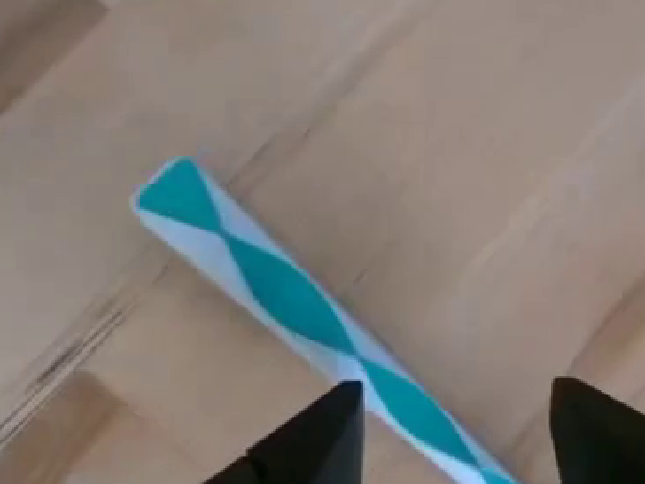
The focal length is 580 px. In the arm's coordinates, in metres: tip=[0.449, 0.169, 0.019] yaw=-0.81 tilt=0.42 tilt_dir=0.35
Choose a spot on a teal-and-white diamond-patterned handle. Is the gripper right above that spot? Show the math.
Teal-and-white diamond-patterned handle: pixel (344, 348)
Where the gripper would land: (439, 391)
Error right in the image ≈ -0.021 m
Error up in the image ≈ 0.010 m
Image right, in the arm's axes = (cos(yaw), sin(yaw)) = (cos(-0.81), sin(-0.81)) = (0.689, -0.724)
Image up, in the arm's axes = (-sin(yaw), cos(yaw)) = (0.724, 0.689)
Move = error right · image right + error up · image up = -0.021 · (0.689, -0.724) + 0.010 · (0.724, 0.689) = (-0.007, 0.022) m
Goal = tip + move = (0.449, 0.169) + (-0.007, 0.022) = (0.442, 0.191) m
Length of the move = √((-0.007)² + 0.022²) = 0.023 m
Lined up (within 0.02 m)? 0.023 ≥ 0.02, so no
